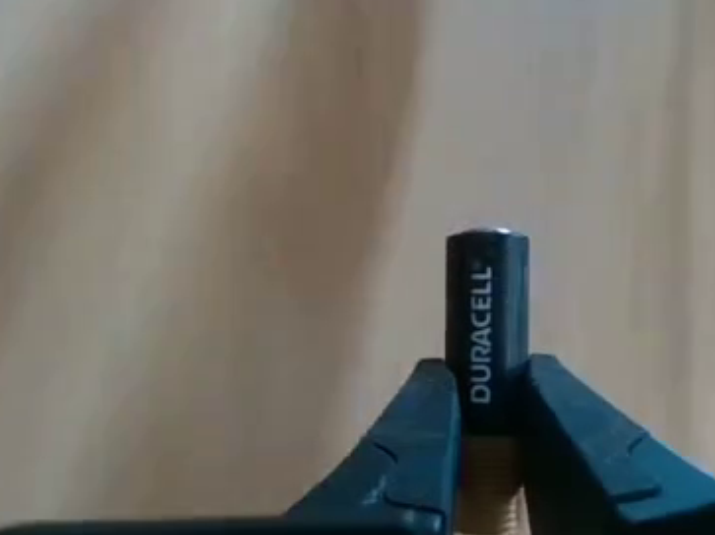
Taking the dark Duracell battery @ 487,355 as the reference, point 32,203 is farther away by 5.3 cm.
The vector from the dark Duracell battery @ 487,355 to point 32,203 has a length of 10.8 cm.
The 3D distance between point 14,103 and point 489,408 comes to 13.2 cm.
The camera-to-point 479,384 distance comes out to 9.3 cm.
